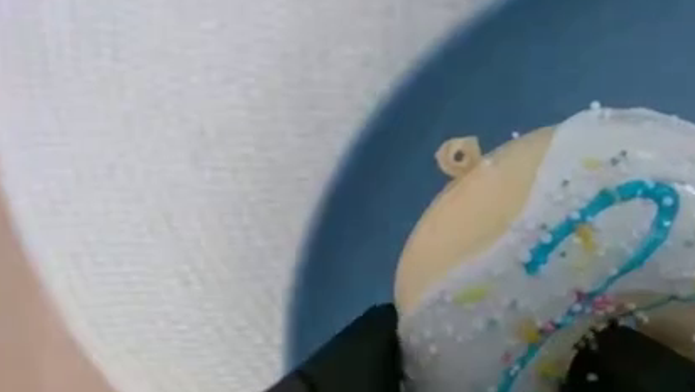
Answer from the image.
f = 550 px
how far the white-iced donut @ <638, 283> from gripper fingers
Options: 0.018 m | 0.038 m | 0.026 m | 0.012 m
0.038 m
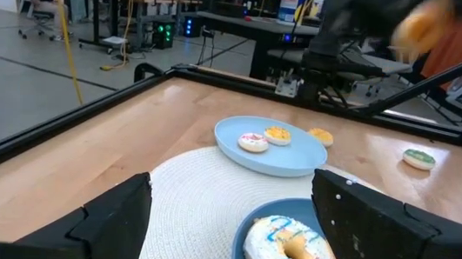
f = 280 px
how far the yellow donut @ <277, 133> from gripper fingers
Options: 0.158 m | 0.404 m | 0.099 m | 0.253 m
0.404 m
